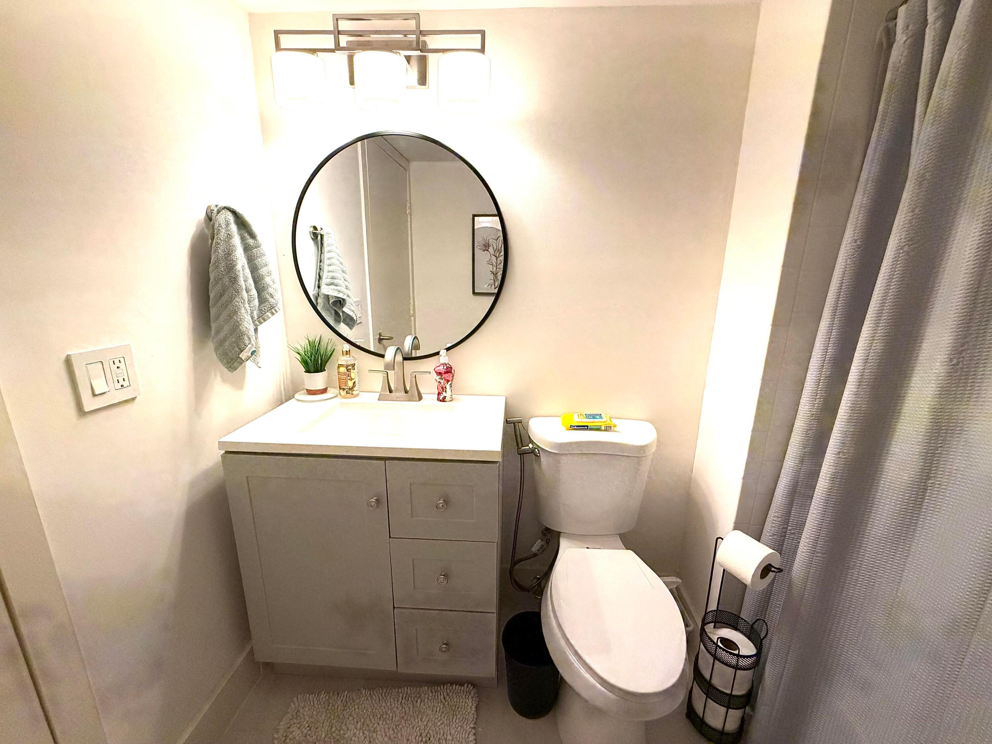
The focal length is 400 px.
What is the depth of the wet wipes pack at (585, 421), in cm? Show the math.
Edge pixels: (561, 421), (614, 423)
True size ≈ 19.1 cm
Apparent size = √((614 - 561)² + (423 - 421)²) = 53 px
Depth = focal length × true size / apparent size = 400 × 19.1 / 53 = 144.2 cm
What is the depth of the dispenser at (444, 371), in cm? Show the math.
Edge pixels: (441, 349), (449, 401)
True size ≈ 19.0 cm
Apparent size = √((449 - 441)² + (401 - 349)²) = 53 px
Depth = focal length × true size / apparent size = 400 × 19.0 / 53 = 143.4 cm
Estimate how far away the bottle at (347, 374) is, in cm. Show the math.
Edge pixels: (345, 344), (349, 398)
True size ≈ 20.2 cm
Apparent size = √((349 - 345)² + (398 - 344)²) = 54 px
Depth = focal length × true size / apparent size = 400 × 20.2 / 54 = 149.6 cm
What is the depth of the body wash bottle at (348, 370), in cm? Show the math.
Edge pixels: (344, 344), (350, 398)
True size ≈ 20.2 cm
Apparent size = √((350 - 344)² + (398 - 344)²) = 54 px
Depth = focal length × true size / apparent size = 400 × 20.2 / 54 = 149.6 cm
